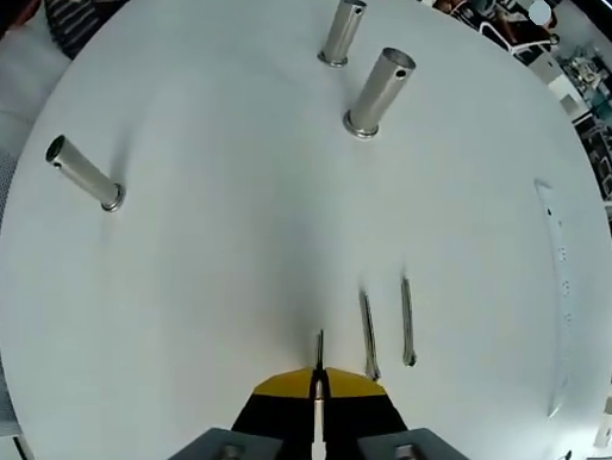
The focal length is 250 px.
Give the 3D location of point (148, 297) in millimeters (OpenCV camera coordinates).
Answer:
(-84, 33, 111)

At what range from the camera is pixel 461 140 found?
7.25 inches

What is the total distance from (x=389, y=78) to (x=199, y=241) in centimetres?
13.4

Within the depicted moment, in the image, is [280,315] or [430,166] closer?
[280,315]

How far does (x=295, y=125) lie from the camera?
0.155m

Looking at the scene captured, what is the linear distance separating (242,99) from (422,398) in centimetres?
22.9

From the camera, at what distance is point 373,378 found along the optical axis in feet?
0.383

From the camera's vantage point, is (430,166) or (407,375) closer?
(407,375)

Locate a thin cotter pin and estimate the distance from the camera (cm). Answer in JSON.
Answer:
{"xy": [320, 354], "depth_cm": 11.6}

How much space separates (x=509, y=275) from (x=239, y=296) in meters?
0.203

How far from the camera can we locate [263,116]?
0.153 m

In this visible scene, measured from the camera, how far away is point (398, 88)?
119 mm

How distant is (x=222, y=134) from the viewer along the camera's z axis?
0.475 ft

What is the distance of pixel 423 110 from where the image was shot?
0.184m

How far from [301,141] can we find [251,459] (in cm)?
15.8

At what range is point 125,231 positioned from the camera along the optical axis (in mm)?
118

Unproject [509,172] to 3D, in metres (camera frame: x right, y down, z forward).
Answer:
(0.205, -0.066, 0.191)

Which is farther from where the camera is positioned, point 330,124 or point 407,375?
point 330,124
